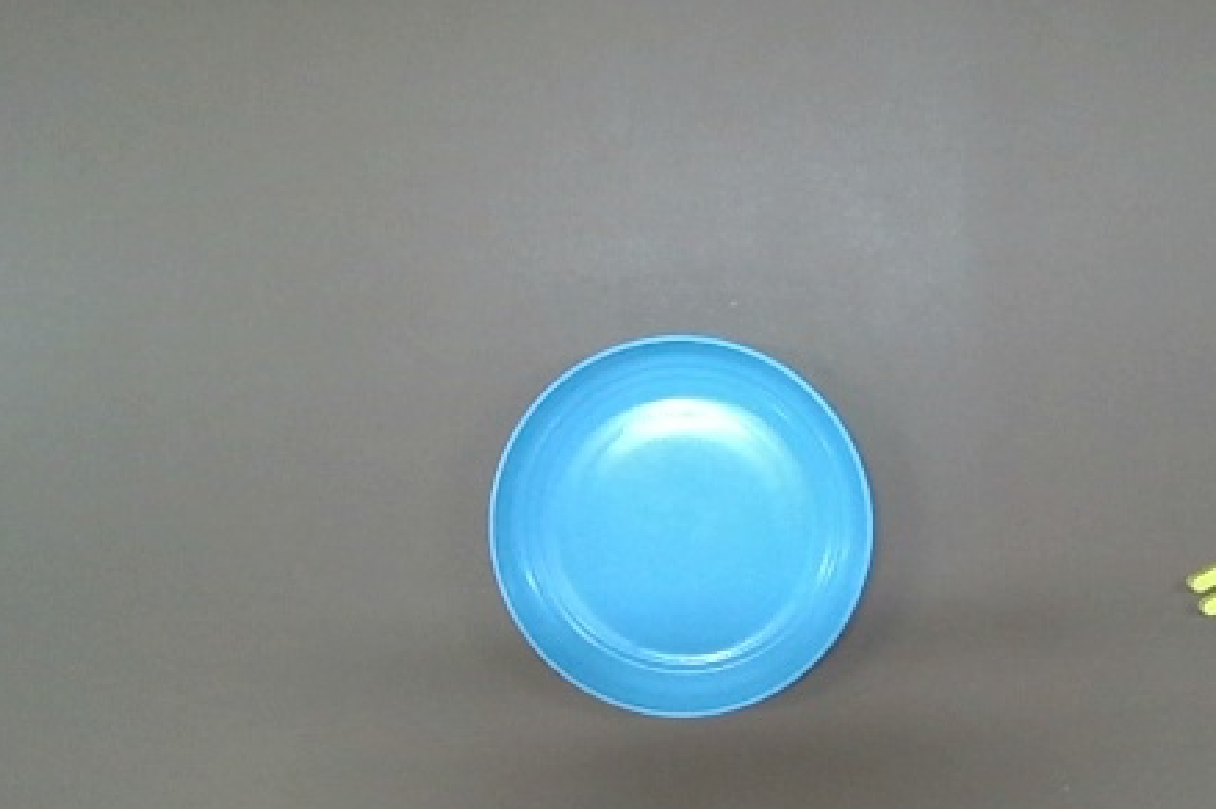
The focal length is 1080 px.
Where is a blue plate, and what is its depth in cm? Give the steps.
Location: (680, 522)
Edges: (488, 526), (873, 526)
Span in the image = 873 - 488 = 385 px
True span ≈ 19.9 cm
Distance from the camera = focal length · true span / span in the image = 1080 · 19.9 / 385 = 55.8 cm
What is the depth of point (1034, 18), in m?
0.556
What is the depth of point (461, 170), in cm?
56.7
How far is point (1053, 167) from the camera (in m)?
0.561
